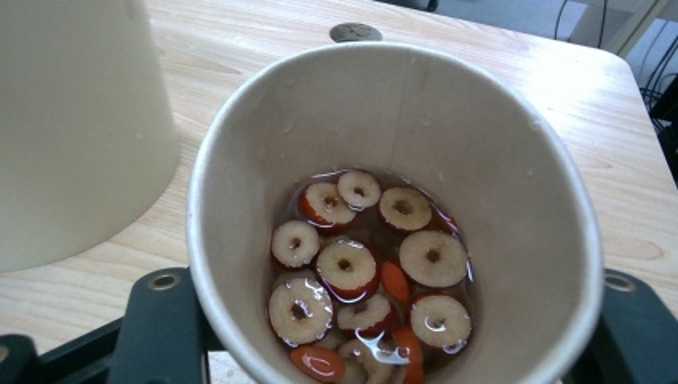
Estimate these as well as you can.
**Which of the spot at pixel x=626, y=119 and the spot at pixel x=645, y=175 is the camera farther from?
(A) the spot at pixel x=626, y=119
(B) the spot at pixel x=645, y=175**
(A) the spot at pixel x=626, y=119

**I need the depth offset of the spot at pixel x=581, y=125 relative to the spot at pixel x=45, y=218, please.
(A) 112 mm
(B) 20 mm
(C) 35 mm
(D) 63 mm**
(A) 112 mm

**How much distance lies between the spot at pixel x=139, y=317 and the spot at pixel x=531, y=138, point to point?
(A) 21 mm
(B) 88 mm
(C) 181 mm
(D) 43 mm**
(B) 88 mm

